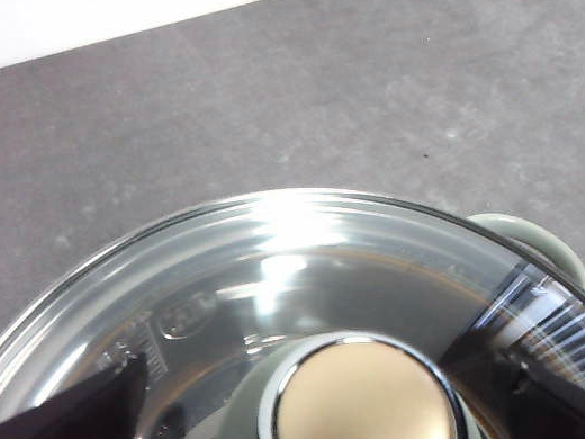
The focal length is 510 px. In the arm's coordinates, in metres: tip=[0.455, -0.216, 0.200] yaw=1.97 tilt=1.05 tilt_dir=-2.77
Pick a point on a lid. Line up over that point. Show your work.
Lid: pixel (226, 280)
Where the gripper would land: (321, 367)
Gap right in the image ≈ -0.036 m
Gap up in the image ≈ 0.060 m
Image right, in the arm's axes = (cos(yaw), sin(yaw)) = (cos(1.97), sin(1.97)) = (-0.389, 0.921)
Image up, in the arm's axes = (-sin(yaw), cos(yaw)) = (-0.921, -0.389)
Move = gap right × image right + gap up × image up = -0.036 × (-0.389, 0.921) + 0.060 × (-0.921, -0.389) = (-0.041, -0.056) m
Target = tip + move = (0.455, -0.216) + (-0.041, -0.056) = (0.414, -0.272) m
Distance to move = √((-0.041)² + (-0.056)²) = 0.069 m
Lined up to begin with (within 0.02 m)? 0.069 ≥ 0.02, so no
